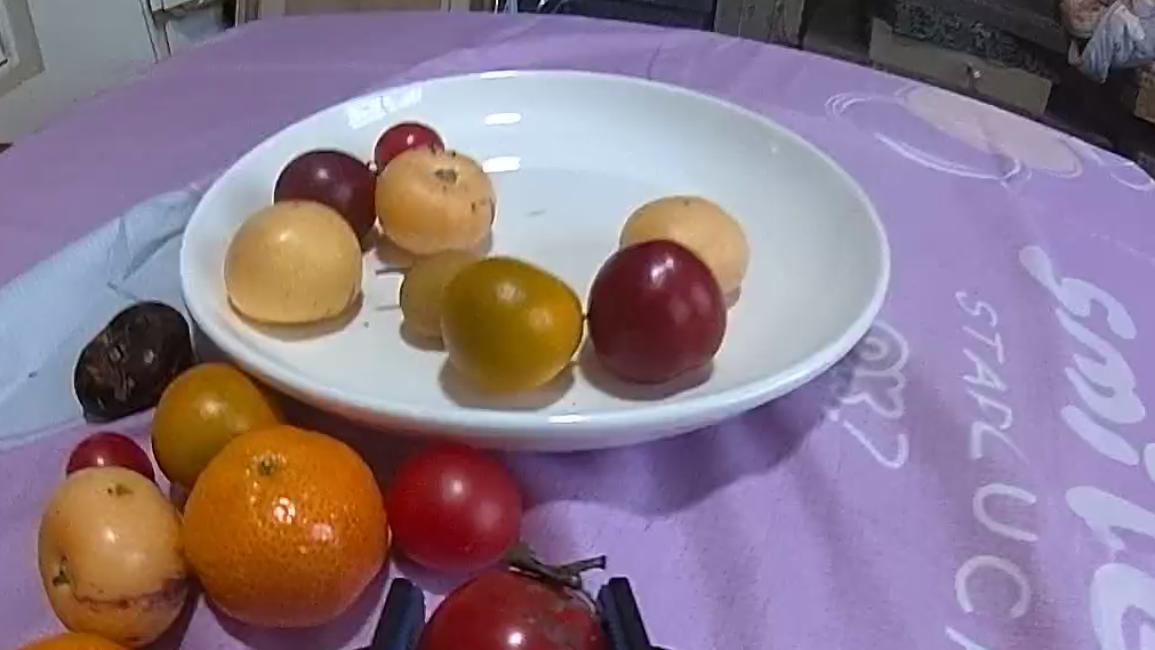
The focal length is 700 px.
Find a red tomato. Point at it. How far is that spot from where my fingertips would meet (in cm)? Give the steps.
Where the fingertips would meet: at (511, 621), depth ≈ 12.9 cm
Red tomato: at (456, 505), depth ≈ 15.9 cm
Forward = object depth - fingertip depth = 15.9 - 12.9 = 3.0 cm
Right of the fingertips ≈ -1.2 cm
Down from the fingertips ≈ -1.9 cm
Total distance = sqrt(forward^2 + right^2 + down^2) = sqrt(3.0^2 + (-1.2)^2 + (-1.9)^2) = 3.7 cm
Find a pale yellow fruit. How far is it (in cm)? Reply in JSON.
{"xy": [110, 556], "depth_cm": 13.8}
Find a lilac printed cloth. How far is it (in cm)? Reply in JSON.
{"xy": [1090, 534], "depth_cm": 16.5}
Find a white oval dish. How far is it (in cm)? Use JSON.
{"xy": [839, 271], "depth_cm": 22.1}
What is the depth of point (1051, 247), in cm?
28.6
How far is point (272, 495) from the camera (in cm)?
14.2
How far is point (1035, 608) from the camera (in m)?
0.15
